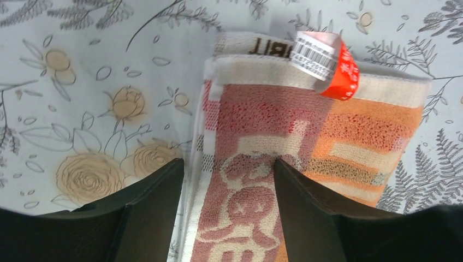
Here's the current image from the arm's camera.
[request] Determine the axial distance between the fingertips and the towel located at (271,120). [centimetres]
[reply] 1.0 centimeters
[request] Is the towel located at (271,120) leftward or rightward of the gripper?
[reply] right
